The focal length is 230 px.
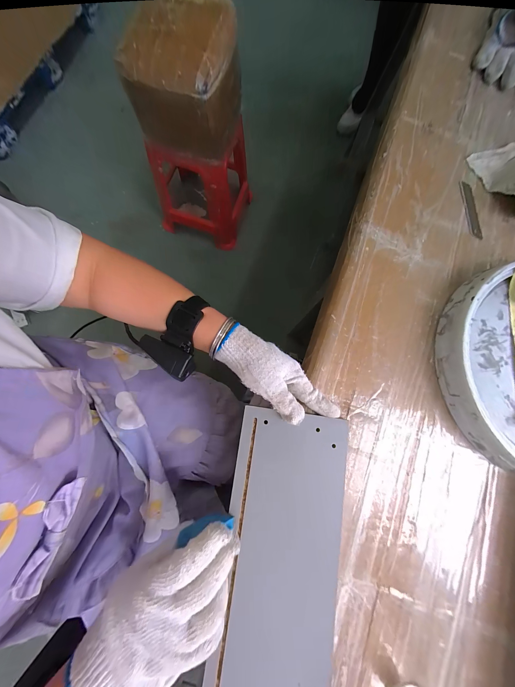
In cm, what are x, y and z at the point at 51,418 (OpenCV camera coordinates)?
(-16.8, 6.1, 19.1)

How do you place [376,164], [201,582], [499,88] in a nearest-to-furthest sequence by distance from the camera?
[201,582] < [376,164] < [499,88]

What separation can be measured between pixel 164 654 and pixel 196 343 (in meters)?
0.261

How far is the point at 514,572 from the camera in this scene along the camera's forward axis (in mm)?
292

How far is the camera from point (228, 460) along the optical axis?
0.337 meters

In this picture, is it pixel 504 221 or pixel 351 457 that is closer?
pixel 351 457

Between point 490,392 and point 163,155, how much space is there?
1.018 metres

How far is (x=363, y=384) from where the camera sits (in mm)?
309

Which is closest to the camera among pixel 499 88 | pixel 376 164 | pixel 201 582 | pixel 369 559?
pixel 201 582

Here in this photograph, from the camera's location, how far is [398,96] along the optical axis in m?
0.400

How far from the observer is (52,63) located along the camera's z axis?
1.179 m

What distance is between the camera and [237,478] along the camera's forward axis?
0.884 ft

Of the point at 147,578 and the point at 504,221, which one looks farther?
the point at 504,221

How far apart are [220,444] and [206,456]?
0.026 metres

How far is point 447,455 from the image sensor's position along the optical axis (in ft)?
0.987

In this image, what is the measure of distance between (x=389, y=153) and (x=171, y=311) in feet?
1.379

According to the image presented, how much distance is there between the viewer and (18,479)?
0.159 metres

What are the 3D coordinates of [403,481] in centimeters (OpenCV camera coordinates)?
(18.1, 17.2, 29.1)

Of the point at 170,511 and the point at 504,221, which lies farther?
the point at 504,221

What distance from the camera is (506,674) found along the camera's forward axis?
265mm

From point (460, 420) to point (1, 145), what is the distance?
2085 millimetres

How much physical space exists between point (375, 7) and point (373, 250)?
126.0 cm

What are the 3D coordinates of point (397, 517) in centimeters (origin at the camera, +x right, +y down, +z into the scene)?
(17.0, 21.1, 28.4)
